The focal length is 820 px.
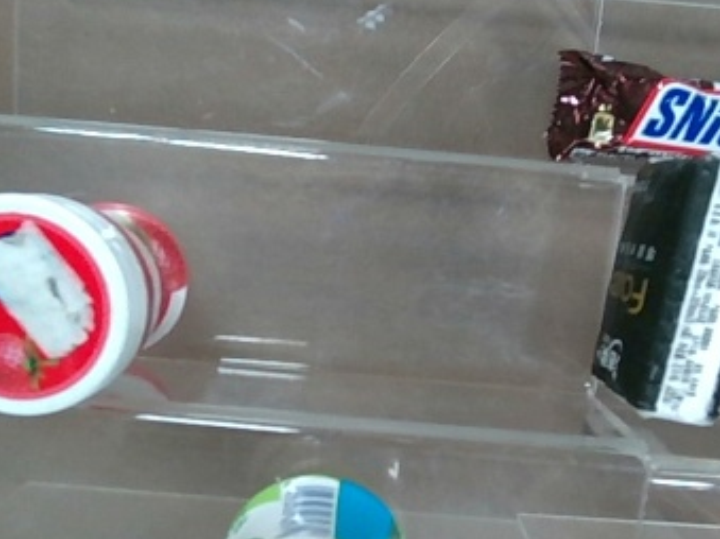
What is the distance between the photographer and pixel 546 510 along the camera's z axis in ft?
0.755

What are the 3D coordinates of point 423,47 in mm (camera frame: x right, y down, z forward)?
(27, -94, 363)

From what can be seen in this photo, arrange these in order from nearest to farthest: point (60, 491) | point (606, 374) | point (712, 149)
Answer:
point (60, 491), point (606, 374), point (712, 149)

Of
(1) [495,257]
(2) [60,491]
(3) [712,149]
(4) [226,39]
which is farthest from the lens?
(4) [226,39]

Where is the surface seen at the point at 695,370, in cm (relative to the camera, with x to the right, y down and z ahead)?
(9.6, 2.9, 23.0)

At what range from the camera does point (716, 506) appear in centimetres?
22.6

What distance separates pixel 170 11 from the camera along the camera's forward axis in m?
0.362

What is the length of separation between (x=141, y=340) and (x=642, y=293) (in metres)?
0.143

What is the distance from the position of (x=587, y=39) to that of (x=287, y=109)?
0.434 ft

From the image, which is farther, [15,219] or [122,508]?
[122,508]

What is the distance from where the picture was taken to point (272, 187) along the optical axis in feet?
0.929

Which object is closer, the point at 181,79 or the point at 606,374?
the point at 606,374

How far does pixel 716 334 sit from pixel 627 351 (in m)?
0.026

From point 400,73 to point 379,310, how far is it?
0.409 ft

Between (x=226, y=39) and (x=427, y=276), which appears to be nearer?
(x=427, y=276)

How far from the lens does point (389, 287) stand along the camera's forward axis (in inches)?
11.29

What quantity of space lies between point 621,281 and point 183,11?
0.720 feet

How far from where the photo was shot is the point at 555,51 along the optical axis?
363 millimetres

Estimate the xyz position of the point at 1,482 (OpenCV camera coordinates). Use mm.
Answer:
(-102, 61, 227)

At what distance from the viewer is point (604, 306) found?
0.286 m

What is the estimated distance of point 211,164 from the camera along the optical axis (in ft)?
0.924

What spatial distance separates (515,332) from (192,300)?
0.373 feet

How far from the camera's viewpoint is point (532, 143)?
0.366 m
